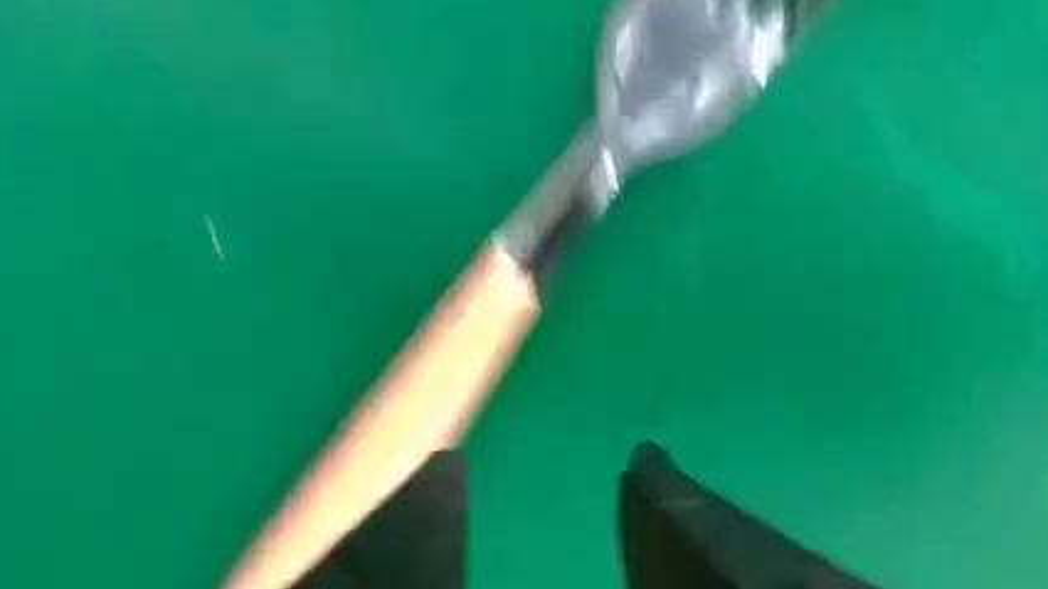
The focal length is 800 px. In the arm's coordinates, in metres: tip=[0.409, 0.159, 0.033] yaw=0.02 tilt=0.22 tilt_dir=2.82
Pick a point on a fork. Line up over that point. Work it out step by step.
Fork: pixel (440, 388)
Spot straight below the gripper: (585, 419)
Gap right in the picture: about -0.024 m
Gap up in the picture: about 0.006 m
Picture right, in the arm's axes = (cos(yaw), sin(yaw)) = (cos(0.02), sin(0.02)) = (1.000, 0.020)
Picture up, in the arm's axes = (-sin(yaw), cos(yaw)) = (-0.020, 1.000)
Move = gap right * picture right + gap up * picture up = -0.024 * (1.000, 0.020) + 0.006 * (-0.020, 1.000) = (-0.024, 0.006) m
Target = tip + move = (0.409, 0.159) + (-0.024, 0.006) = (0.385, 0.165) m
Distance to move = sqrt((-0.024)^2 + 0.006^2) = 0.025 m
Lined up before moving (within 0.02 m)? 0.025 >= 0.02, so no
